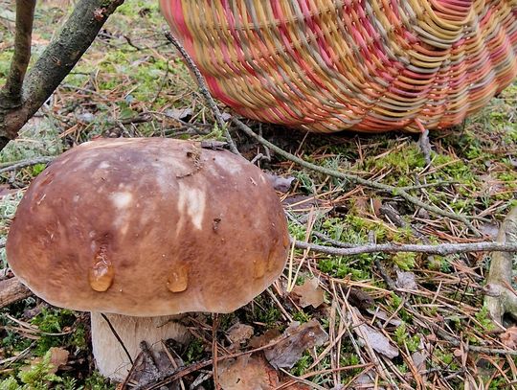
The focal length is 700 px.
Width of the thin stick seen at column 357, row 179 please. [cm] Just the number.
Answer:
0.4
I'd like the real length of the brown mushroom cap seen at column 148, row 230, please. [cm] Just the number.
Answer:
12.4
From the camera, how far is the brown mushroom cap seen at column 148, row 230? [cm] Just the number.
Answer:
30.7
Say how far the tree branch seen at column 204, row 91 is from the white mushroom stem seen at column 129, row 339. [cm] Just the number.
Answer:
18.8
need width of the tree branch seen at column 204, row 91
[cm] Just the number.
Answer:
0.5
